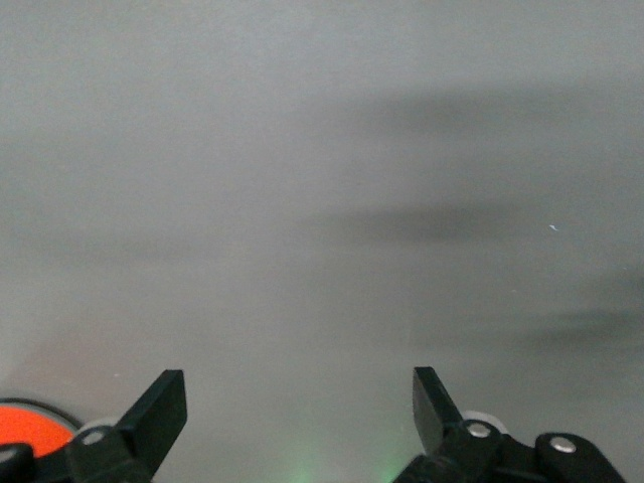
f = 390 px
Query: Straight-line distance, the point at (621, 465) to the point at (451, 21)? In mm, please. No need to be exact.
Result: Roughly 615 millimeters.
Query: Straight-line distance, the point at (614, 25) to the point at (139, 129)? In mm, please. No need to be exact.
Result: Roughly 397 millimeters.
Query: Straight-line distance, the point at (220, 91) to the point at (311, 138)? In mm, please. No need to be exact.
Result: Roughly 87 millimeters.
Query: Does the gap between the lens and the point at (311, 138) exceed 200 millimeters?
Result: yes
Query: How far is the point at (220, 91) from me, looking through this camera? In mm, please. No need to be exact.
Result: It's about 334 millimeters away.
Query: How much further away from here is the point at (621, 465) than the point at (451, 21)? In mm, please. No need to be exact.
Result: I'd say 237 millimeters.
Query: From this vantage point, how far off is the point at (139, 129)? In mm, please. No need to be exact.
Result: Its depth is about 355 millimeters.
